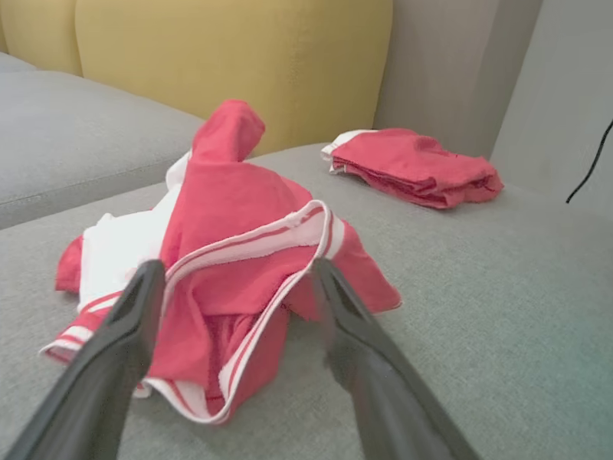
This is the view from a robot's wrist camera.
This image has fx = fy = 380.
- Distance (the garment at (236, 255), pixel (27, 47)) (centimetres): 219
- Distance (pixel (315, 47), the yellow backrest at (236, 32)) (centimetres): 17
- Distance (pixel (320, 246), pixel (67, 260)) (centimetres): 17
